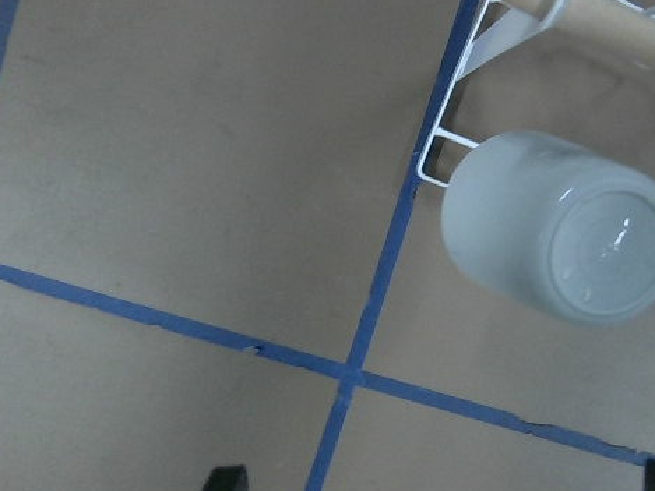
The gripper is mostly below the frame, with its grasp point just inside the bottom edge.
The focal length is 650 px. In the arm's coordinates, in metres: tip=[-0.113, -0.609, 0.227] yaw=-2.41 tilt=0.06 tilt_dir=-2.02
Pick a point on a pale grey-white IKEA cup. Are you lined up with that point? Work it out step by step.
Pale grey-white IKEA cup: pixel (556, 228)
Spot straight below the gripper: (394, 317)
Error right in the picture ≈ 0.047 m
Error up in the picture ≈ 0.058 m
Picture right, in the arm's axes = (cos(yaw), sin(yaw)) = (cos(-2.41), sin(-2.41)) = (-0.744, -0.668)
Picture up, in the arm's axes = (-sin(yaw), cos(yaw)) = (0.668, -0.744)
Move = error right × picture right + error up × picture up = 0.047 × (-0.744, -0.668) + 0.058 × (0.668, -0.744) = (0.004, -0.075) m
Goal = tip + move = (-0.113, -0.609) + (0.004, -0.075) = (-0.109, -0.684) m
Distance to move = √(0.004² + (-0.075)²) = 0.075 m
Lined up (within 0.02 m)? 0.075 ≥ 0.02, so no
